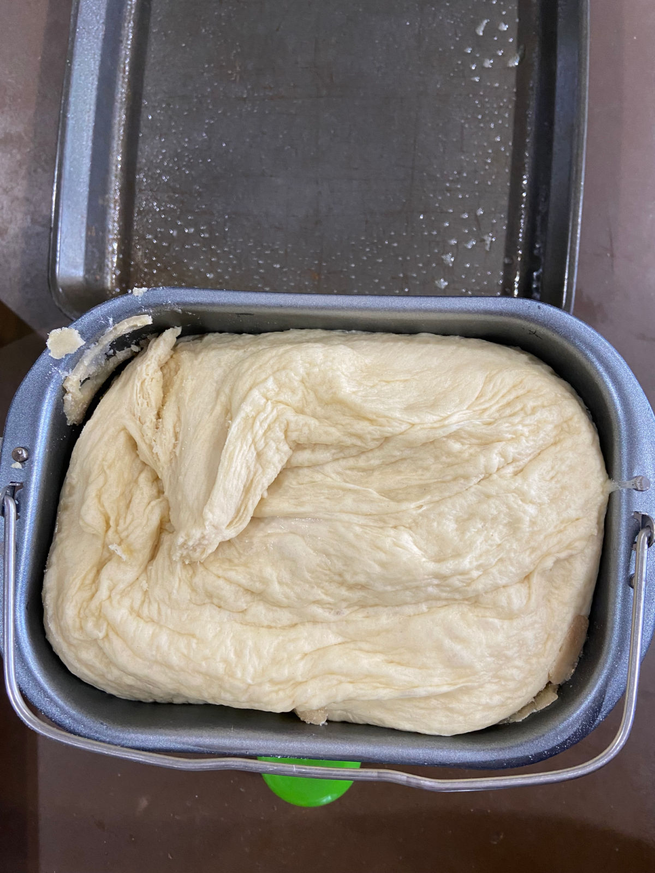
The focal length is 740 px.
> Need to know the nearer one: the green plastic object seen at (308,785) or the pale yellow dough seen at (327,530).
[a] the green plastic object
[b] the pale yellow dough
b
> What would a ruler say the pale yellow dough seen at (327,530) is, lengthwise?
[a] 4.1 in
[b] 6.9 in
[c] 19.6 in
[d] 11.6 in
b
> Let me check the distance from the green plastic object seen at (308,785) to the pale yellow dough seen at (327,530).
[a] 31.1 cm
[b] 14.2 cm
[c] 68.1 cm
b
